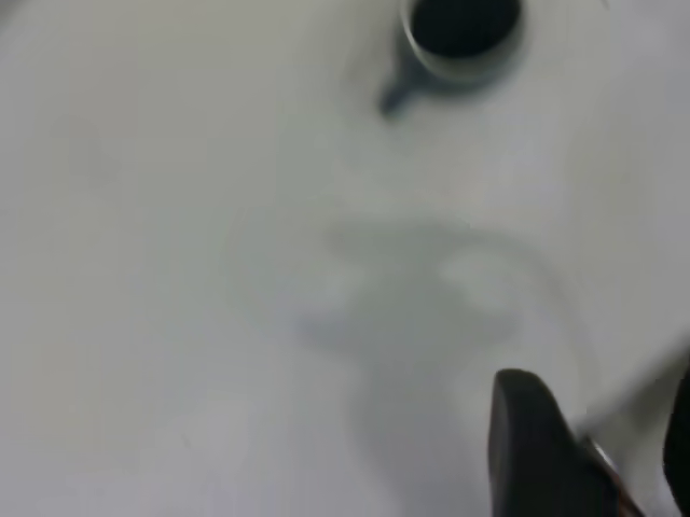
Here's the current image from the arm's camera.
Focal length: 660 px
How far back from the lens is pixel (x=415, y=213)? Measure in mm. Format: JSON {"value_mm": 524}
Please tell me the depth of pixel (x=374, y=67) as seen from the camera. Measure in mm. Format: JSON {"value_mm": 518}
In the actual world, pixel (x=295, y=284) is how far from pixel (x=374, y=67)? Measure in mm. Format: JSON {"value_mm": 184}
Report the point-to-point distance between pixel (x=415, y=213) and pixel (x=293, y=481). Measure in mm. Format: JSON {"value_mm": 244}
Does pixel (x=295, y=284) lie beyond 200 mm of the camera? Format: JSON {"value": true}
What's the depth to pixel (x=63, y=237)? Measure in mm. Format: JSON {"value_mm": 555}
